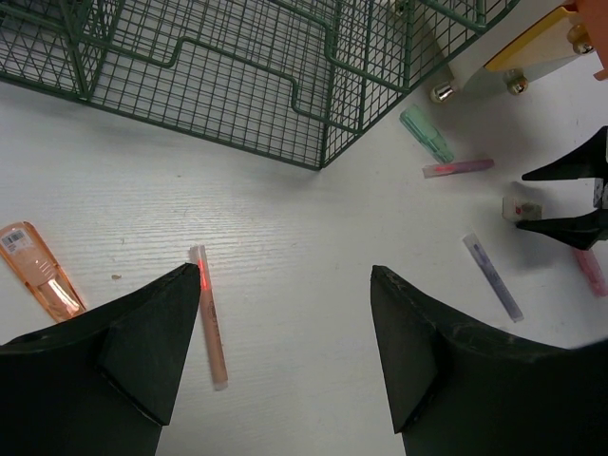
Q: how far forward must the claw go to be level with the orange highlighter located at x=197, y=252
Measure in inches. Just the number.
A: 4.2
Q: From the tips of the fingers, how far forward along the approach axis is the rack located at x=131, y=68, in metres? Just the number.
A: 0.249
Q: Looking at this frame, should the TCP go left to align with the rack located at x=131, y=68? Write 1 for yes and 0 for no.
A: 1
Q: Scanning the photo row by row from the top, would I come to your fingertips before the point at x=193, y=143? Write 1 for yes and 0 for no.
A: 0
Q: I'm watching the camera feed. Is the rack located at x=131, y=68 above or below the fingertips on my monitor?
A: above
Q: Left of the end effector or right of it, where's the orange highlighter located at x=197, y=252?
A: left
